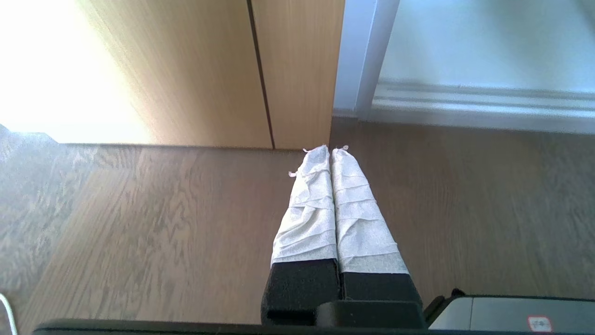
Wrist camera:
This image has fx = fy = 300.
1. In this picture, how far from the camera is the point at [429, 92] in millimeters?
905 mm
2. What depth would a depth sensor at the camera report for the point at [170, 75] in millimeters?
639 mm
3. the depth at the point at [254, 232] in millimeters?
782 mm
